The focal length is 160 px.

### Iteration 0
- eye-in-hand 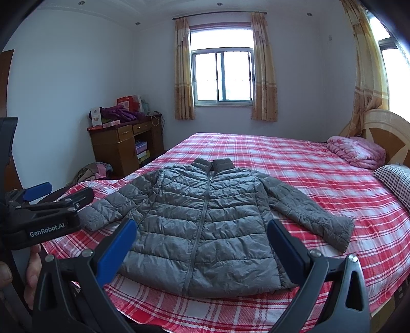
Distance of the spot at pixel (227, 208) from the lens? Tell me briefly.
Close to 0.4 meters.

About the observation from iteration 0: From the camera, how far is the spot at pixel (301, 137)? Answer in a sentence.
It's about 1.8 meters away.


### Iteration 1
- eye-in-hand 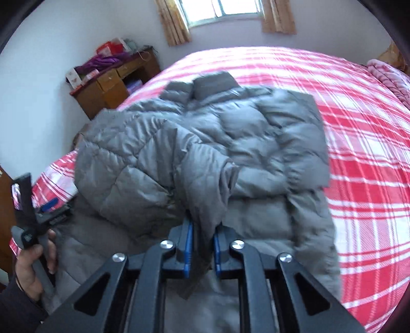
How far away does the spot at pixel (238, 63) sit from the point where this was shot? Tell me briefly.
Maybe 0.5 meters.

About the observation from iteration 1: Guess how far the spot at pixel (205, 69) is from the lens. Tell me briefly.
Depth: 0.5 meters.


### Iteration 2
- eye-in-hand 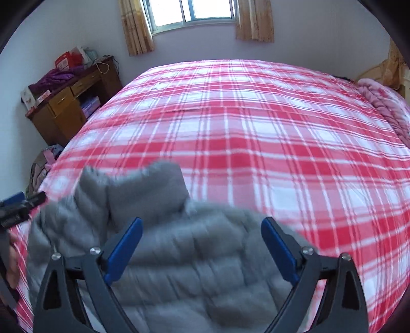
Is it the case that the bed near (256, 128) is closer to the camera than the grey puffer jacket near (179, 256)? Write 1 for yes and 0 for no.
0


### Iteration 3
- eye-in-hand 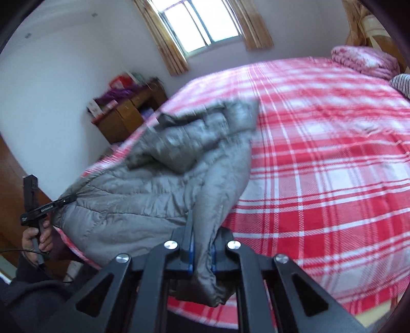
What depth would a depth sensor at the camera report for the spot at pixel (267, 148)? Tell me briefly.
Roughly 0.3 meters.

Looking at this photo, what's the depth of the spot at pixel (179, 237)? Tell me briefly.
Roughly 0.1 meters from the viewpoint.

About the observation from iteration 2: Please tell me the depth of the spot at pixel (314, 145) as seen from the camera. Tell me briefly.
Maybe 0.2 meters.


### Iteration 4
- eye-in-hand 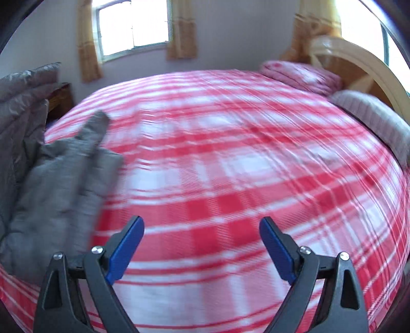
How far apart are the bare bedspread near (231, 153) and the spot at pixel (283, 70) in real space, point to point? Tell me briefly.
0.9 meters or so.

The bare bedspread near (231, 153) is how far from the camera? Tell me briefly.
Maybe 0.2 meters.

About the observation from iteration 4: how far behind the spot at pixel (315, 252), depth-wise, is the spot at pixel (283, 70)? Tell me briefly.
0.6 meters more distance.


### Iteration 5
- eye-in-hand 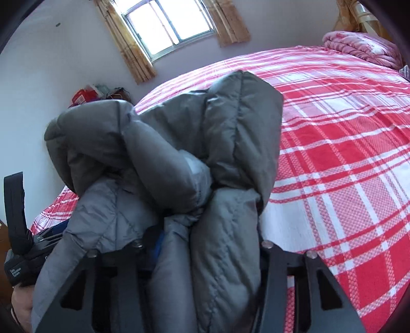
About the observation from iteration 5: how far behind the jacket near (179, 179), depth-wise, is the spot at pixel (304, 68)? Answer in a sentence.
The spot at pixel (304, 68) sits 0.2 meters further back.

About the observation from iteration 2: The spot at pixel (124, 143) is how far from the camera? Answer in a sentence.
The depth is 0.3 meters.

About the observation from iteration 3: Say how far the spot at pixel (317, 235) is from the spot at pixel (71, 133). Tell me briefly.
Straight line: 2.1 meters.

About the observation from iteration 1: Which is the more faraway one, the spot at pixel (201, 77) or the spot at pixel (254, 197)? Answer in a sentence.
The spot at pixel (201, 77) is the farther one.

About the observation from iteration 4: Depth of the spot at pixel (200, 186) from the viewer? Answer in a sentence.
It's 0.2 meters away.

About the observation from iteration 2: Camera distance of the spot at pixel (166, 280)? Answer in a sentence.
I'd estimate 0.1 meters.

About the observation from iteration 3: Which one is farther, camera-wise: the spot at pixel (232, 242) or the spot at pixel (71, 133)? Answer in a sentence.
The spot at pixel (71, 133) is the more distant one.

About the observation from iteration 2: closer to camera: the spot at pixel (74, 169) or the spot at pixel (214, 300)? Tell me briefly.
Going with the spot at pixel (214, 300).

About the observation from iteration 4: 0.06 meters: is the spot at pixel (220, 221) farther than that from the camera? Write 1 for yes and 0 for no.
1

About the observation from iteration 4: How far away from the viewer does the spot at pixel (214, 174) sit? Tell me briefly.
0.2 meters from the camera.

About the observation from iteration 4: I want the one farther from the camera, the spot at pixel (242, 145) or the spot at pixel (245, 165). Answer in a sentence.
The spot at pixel (242, 145) is farther.

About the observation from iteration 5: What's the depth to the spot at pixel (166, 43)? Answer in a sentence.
I'd say 1.3 meters.

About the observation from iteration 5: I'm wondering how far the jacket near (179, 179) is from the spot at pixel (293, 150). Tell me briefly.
Looks like 0.1 meters.

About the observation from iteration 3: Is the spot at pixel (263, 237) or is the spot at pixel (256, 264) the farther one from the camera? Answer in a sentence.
The spot at pixel (263, 237), it's more distant.

